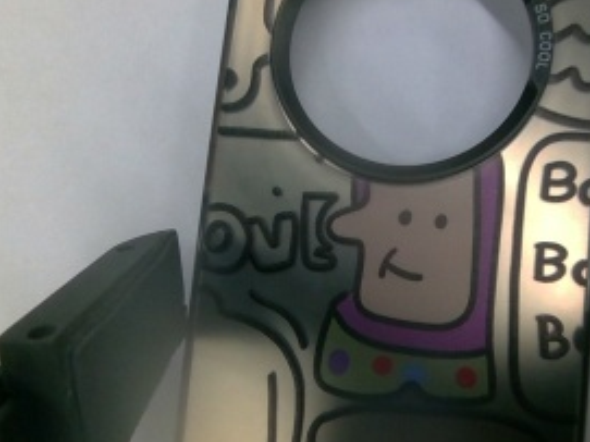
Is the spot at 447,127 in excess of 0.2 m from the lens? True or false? False.
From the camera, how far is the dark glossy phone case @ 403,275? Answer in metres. Approximately 0.091 m.
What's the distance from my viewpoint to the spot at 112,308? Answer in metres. Approximately 0.070 m.
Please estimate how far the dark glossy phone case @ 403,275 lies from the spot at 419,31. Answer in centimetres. Approximately 5.4 cm.
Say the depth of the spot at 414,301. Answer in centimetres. Approximately 9.1 cm.
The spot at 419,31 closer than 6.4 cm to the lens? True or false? False.
